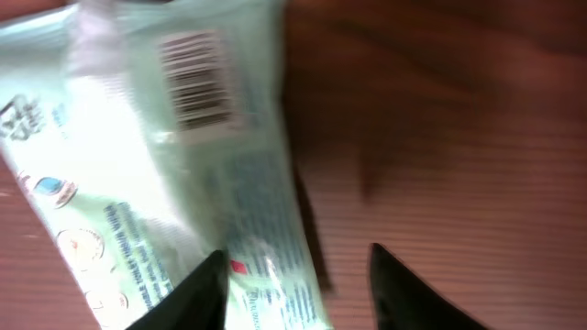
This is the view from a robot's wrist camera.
the surface at (513, 288) or the surface at (239, 247) nearer to camera
The surface at (239, 247).
From where this photo was taken, how far away is the surface at (461, 180)?
11.4 cm.
Which of the two, the surface at (88, 68) or the surface at (494, 209), is further from the camera?
The surface at (494, 209).
How much distance lies between the surface at (513, 288) and the surface at (494, 209), point to point?
4.5 cm.
At what distance from the camera does the surface at (316, 102) appear?
10.0 cm.
For this image, determine the depth of the surface at (111, 64).
8.7 cm.
